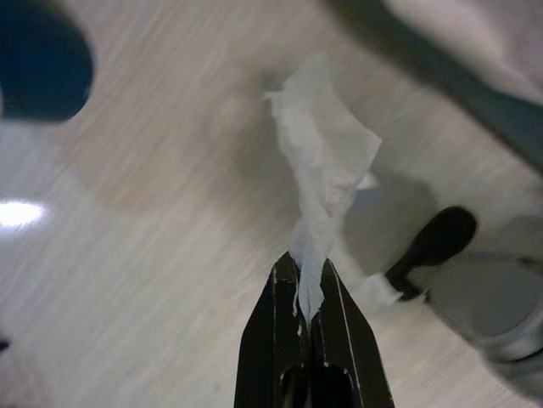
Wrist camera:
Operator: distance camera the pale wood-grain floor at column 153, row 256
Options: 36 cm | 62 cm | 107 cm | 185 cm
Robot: 62 cm
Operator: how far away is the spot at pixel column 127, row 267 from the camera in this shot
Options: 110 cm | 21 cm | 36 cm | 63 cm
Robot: 63 cm
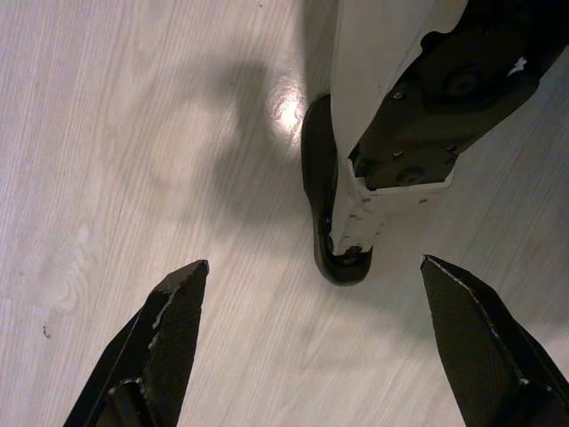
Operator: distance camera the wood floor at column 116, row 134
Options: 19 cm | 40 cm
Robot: 40 cm
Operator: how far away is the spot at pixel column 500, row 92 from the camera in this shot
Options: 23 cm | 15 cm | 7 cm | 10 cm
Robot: 15 cm
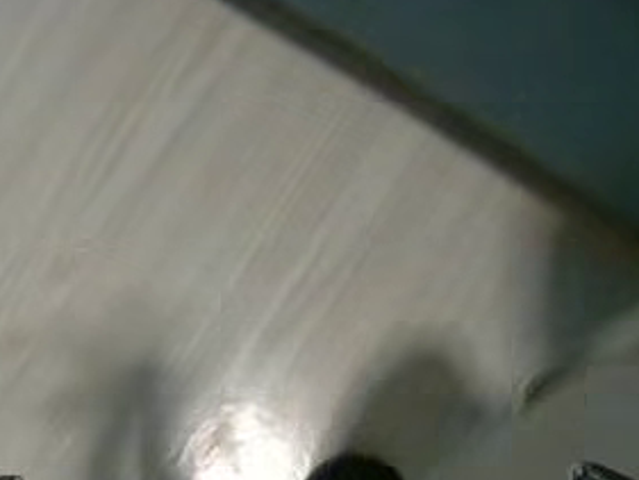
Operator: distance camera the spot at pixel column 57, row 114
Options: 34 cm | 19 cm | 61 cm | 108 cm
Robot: 61 cm
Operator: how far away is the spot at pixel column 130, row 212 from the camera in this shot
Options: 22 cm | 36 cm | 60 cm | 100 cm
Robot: 60 cm
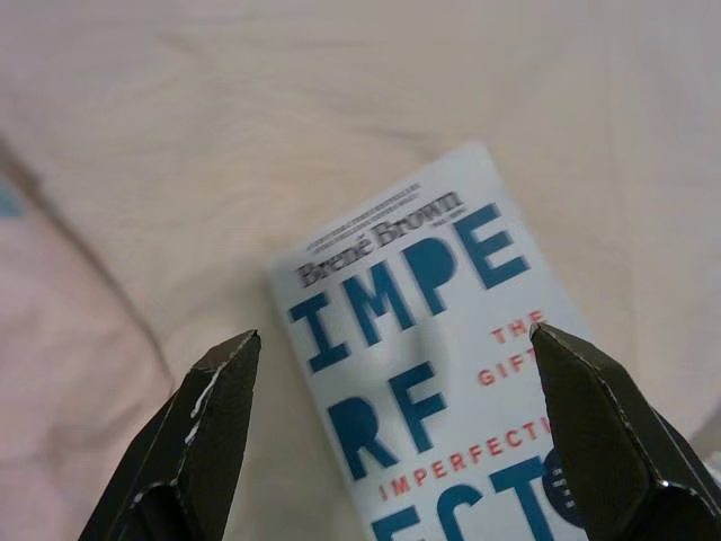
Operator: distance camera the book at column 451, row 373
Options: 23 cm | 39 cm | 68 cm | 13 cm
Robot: 23 cm
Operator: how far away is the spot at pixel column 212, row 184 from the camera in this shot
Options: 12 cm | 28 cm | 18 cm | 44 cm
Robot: 28 cm
